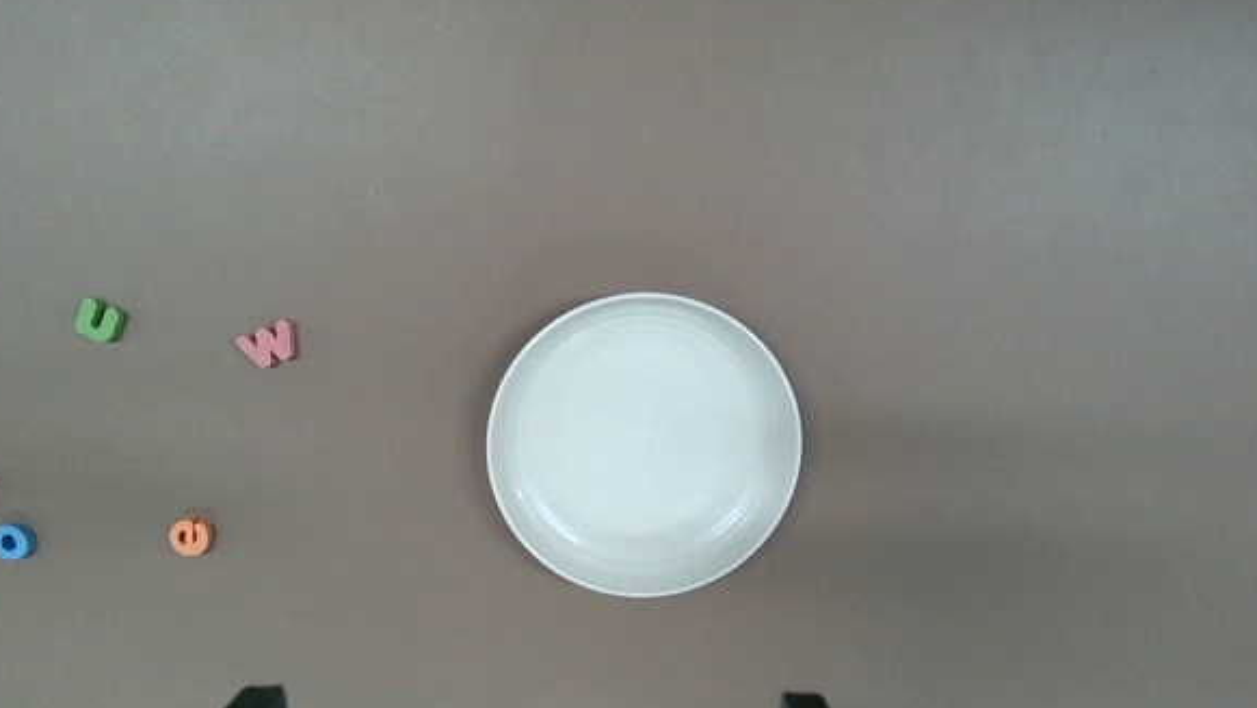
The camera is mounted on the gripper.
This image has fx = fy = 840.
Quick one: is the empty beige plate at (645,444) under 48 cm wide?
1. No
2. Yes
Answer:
2. Yes
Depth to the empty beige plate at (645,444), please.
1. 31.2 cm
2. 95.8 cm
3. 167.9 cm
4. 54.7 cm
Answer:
4. 54.7 cm
